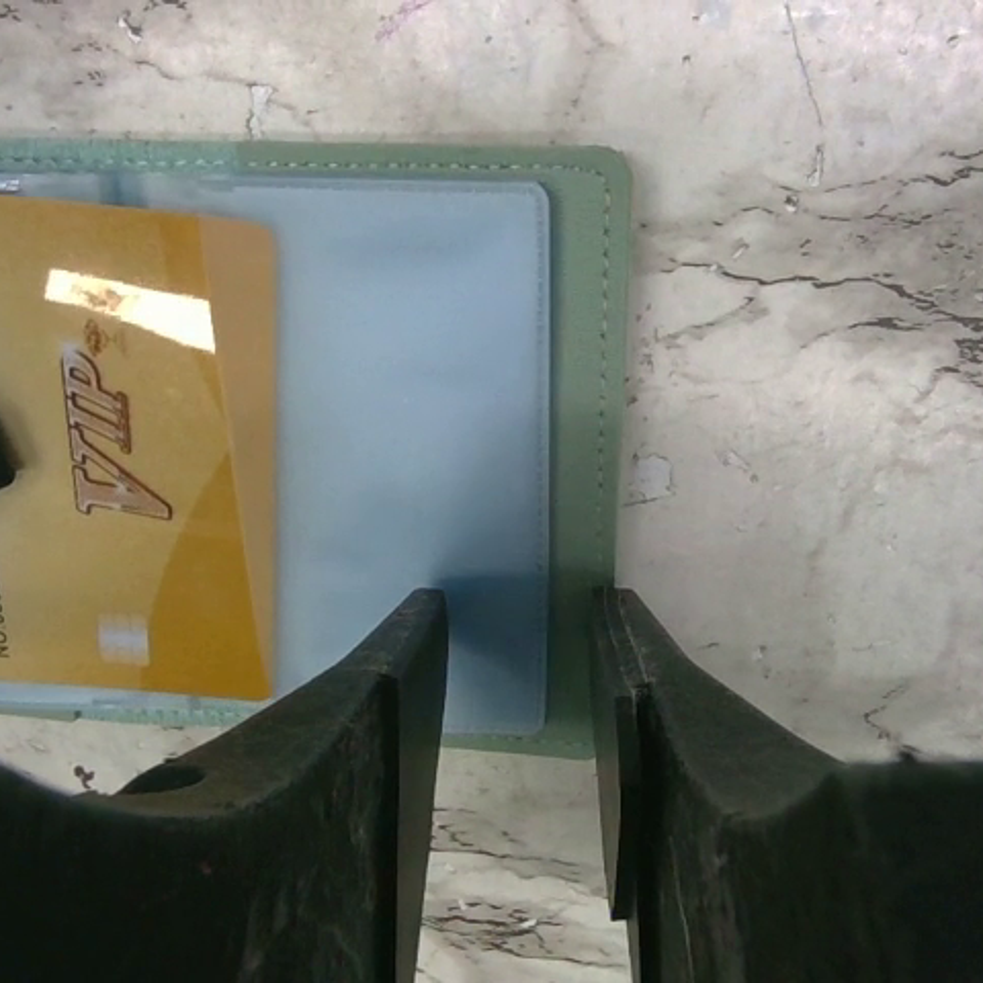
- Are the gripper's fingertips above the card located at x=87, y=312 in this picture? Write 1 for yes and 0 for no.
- 0
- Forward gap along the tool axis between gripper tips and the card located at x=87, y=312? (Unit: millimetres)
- 27 millimetres
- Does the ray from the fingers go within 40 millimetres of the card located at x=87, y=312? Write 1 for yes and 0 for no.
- 0
